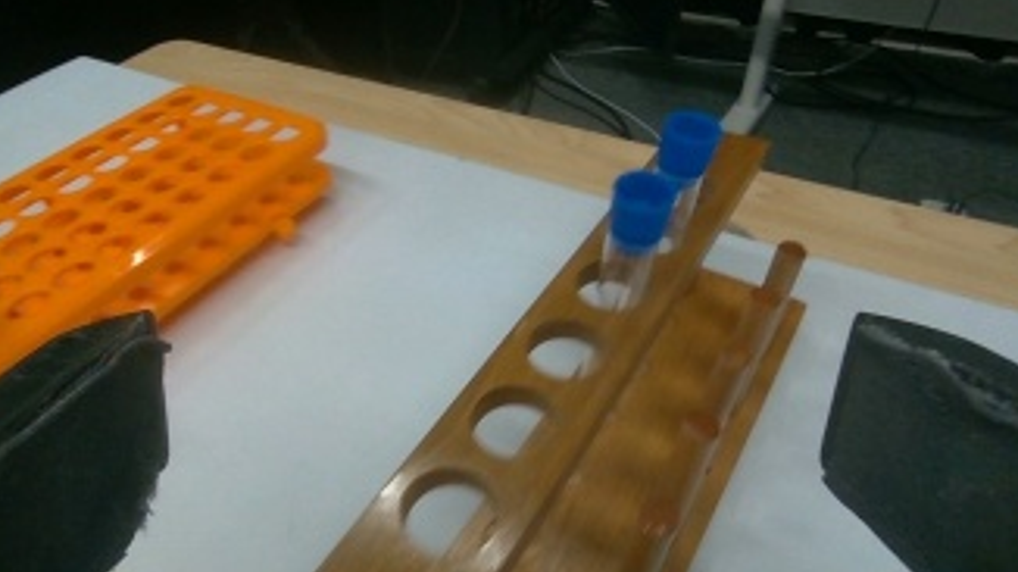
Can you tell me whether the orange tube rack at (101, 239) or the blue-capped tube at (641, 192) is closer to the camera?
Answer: the blue-capped tube
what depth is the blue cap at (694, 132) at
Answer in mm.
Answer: about 194 mm
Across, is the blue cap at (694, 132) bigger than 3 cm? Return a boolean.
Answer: false
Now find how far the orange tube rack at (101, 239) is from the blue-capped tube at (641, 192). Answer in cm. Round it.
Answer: about 25 cm
